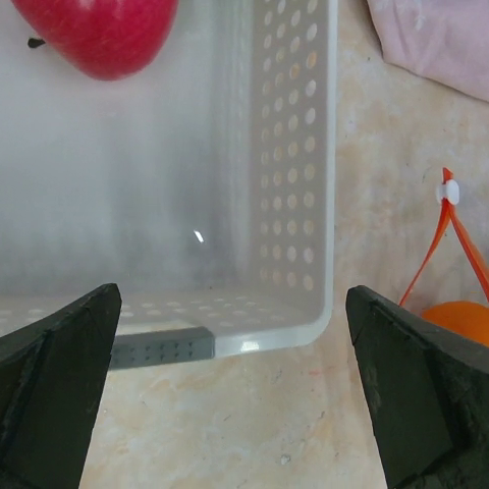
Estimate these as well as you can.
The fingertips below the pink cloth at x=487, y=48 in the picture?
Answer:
Yes.
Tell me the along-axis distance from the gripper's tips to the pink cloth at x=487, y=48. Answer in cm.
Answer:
Looking down the gripper's axis, the fingertips are behind the pink cloth at x=487, y=48 by 23.1 cm.
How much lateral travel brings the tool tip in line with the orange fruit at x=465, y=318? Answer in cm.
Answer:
The side offset from the fingertips to the orange fruit at x=465, y=318 works out to 17.5 cm right.
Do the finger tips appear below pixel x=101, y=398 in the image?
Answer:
No.
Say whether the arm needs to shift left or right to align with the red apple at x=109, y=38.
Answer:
To center on the red apple at x=109, y=38, the arm must translate left.
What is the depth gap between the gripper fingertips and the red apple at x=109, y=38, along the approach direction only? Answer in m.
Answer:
Counting only the direction the gripper points, the red apple at x=109, y=38 is ahead of the jaw tips by 0.107 m.
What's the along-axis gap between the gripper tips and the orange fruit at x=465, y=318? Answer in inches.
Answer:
The gripper's remaining advance to be level with the orange fruit at x=465, y=318 is 2.8 in.
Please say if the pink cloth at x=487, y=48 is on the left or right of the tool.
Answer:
Compared with the jaws, the pink cloth at x=487, y=48 is off to the right.
